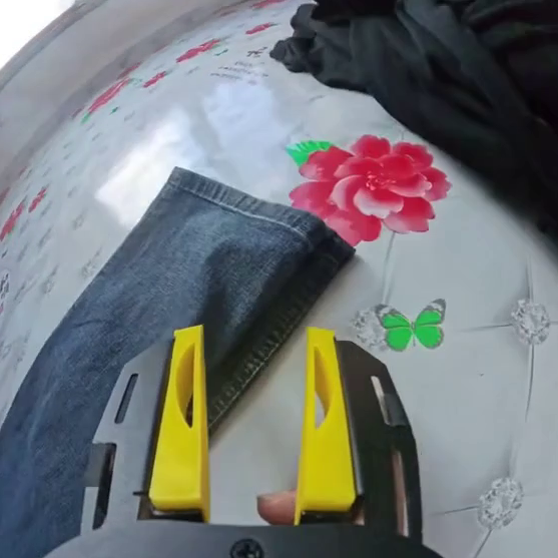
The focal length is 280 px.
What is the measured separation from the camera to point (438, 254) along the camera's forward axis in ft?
0.660

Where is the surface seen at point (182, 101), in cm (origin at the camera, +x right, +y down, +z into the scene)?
(-17.2, -35.5, 48.0)

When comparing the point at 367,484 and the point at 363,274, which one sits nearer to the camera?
the point at 367,484

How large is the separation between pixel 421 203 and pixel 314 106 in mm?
207

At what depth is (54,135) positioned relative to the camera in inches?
32.74

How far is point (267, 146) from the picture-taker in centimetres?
31.8

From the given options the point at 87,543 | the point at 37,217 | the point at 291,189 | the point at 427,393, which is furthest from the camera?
the point at 37,217

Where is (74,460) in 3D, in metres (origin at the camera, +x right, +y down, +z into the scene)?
(-0.200, 0.172, 0.187)

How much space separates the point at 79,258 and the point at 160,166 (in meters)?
0.178

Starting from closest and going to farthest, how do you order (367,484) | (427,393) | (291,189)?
1. (367,484)
2. (427,393)
3. (291,189)

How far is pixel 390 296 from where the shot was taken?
0.197m

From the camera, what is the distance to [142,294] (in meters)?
0.252

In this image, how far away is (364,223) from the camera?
230 millimetres

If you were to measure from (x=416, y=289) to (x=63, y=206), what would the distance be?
601 mm

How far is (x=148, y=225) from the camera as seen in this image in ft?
1.007

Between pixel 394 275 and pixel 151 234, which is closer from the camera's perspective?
pixel 394 275

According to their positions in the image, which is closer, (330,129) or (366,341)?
(366,341)

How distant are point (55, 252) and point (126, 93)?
0.610 m

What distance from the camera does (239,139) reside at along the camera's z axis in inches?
13.51

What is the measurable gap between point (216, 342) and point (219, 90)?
46.8 cm

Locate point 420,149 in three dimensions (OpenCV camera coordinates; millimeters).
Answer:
(142, -132, 254)

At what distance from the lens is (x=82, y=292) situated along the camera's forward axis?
29.9 centimetres

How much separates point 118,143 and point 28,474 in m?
0.594
